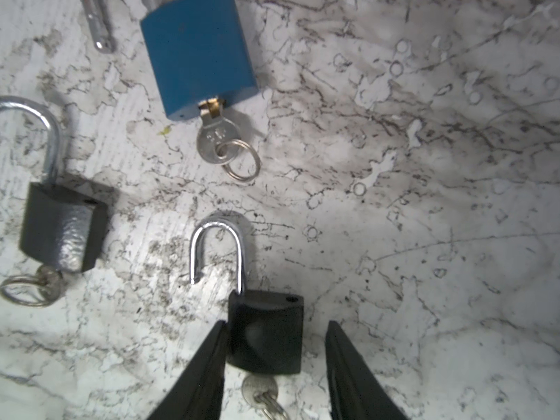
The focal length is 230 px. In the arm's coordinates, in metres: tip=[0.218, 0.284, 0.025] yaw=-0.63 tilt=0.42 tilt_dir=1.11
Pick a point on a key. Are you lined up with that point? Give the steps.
Key: at (265, 388)
Spot straight below the gripper: (277, 335)
Gap right in the picture ≈ -0.006 m
Gap up in the picture ≈ -0.028 m
Picture right, in the arm's axes = (cos(yaw), sin(yaw)) = (cos(-0.63), sin(-0.63)) = (0.808, -0.589)
Picture up, in the arm's axes = (-sin(yaw), cos(yaw)) = (0.589, 0.808)
Move = gap right × picture right + gap up × picture up = -0.006 × (0.808, -0.589) + (-0.028) × (0.589, 0.808) = (-0.021, -0.019) m
Target = tip + move = (0.218, 0.284) + (-0.021, -0.019) = (0.197, 0.265) m
Length of the move = √((-0.021)² + (-0.019)²) = 0.028 m
Lined up (within 0.02 m)? 0.028 ≥ 0.02, so no
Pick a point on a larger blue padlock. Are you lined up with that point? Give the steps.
Larger blue padlock: at (193, 34)
Spot straight below the gripper: (277, 335)
Gap right in the picture ≈ -0.030 m
Gap up in the picture ≈ 0.107 m
Picture right, in the arm's axes = (cos(yaw), sin(yaw)) = (cos(-0.63), sin(-0.63)) = (0.808, -0.589)
Picture up, in the arm's axes = (-sin(yaw), cos(yaw)) = (0.589, 0.808)
Move = gap right × picture right + gap up × picture up = -0.030 × (0.808, -0.589) + 0.107 × (0.589, 0.808) = (0.039, 0.104) m
Target = tip + move = (0.218, 0.284) + (0.039, 0.104) = (0.257, 0.388) m
Length of the move = √(0.039² + 0.104²) = 0.111 m
Lined up (within 0.02 m)? 0.111 ≥ 0.02, so no
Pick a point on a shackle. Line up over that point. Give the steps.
Shackle: at (211, 222)
Spot straight below the gripper: (277, 335)
Gap right in the picture ≈ -0.029 m
Gap up in the picture ≈ 0.042 m
Picture right, in the arm's axes = (cos(yaw), sin(yaw)) = (cos(-0.63), sin(-0.63)) = (0.808, -0.589)
Picture up, in the arm's axes = (-sin(yaw), cos(yaw)) = (0.589, 0.808)
Move = gap right × picture right + gap up × picture up = -0.029 × (0.808, -0.589) + 0.042 × (0.589, 0.808) = (0.001, 0.051) m
Target = tip + move = (0.218, 0.284) + (0.001, 0.051) = (0.219, 0.335) m
Length of the move = √(0.001² + 0.051²) = 0.051 m
Already lined up (within 0.02 m)? 0.051 ≥ 0.02, so no
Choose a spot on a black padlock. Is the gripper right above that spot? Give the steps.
Black padlock: at (265, 320)
Spot straight below the gripper: (277, 335)
Gap right in the picture ≈ -0.005 m
Gap up in the picture ≈ 0.006 m
Picture right, in the arm's axes = (cos(yaw), sin(yaw)) = (cos(-0.63), sin(-0.63)) = (0.808, -0.589)
Picture up, in the arm's axes = (-sin(yaw), cos(yaw)) = (0.589, 0.808)
Move = gap right × picture right + gap up × picture up = -0.005 × (0.808, -0.589) + 0.006 × (0.589, 0.808) = (-0.001, 0.008) m
Target = tip + move = (0.218, 0.284) + (-0.001, 0.008) = (0.217, 0.292) m
Length of the move = √((-0.001)² + 0.008²) = 0.008 m
Lined up (within 0.02 m)? 0.008 < 0.02, so yes
